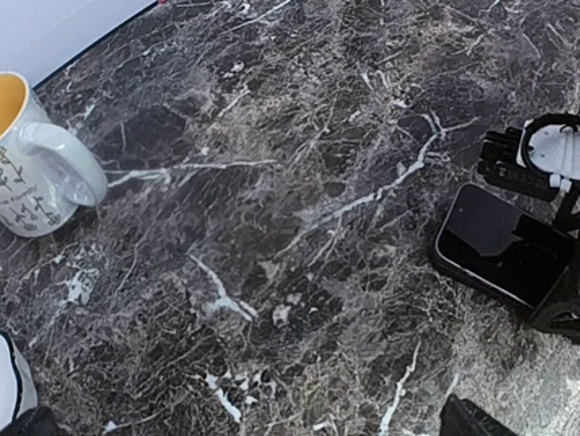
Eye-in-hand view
Q: Report the depth value at pixel (557, 298).
[A] 11.3 centimeters
[B] 24.5 centimeters
A: B
Q: Which is closest to the camera between pixel (384, 30) and pixel (57, 324)?
[A] pixel (384, 30)
[B] pixel (57, 324)
A: B
Q: How far into the scene is pixel (221, 310), counting from the camera?
[A] 20.3 centimeters
[B] 32.3 centimeters
A: B
Q: Camera-to-pixel (464, 243) range?
[A] 288.5 centimeters
[B] 139.1 centimeters
[C] 32.3 centimeters
[D] 67.1 centimeters
A: C
Q: How far away does pixel (534, 240) sit from the point where this was shot?
[A] 61.6 centimeters
[B] 32.3 centimeters
A: B
Q: What's the distance from my viewpoint to pixel (408, 195)?
[A] 62.5 centimeters
[B] 36.5 centimeters
A: B
